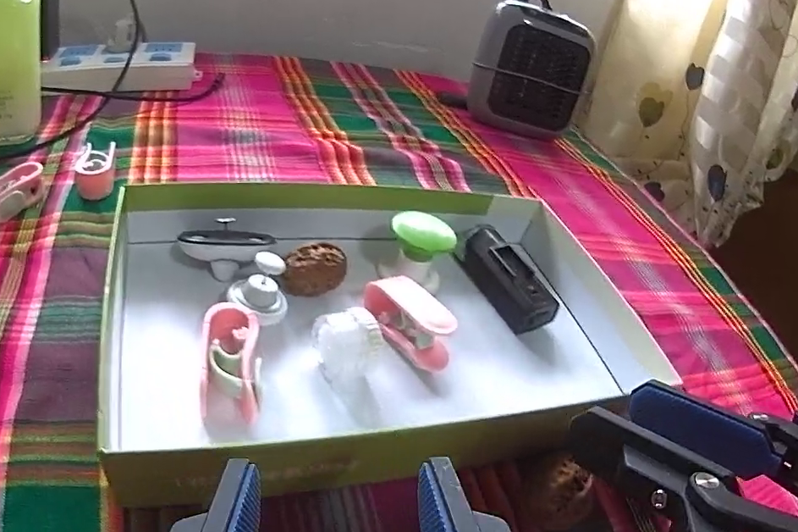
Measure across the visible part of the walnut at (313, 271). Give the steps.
Actual span ~ 2.3 cm
Opposite edges: (304, 246), (322, 293)
Span in the image = sqrt((322 - 304)**2 + (293 - 246)**2) = 50 px
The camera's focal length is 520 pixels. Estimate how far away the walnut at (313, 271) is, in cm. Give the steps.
Depth = focal length * actual span / span in the image = 520 * 2.3 / 50 = 23.9 cm
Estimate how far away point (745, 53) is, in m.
0.417
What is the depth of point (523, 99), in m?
0.440
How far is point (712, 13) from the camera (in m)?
0.480
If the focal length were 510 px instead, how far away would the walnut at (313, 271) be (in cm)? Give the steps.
Depth = focal length * actual span / span in the image = 510 * 2.3 / 50 = 23.5 cm
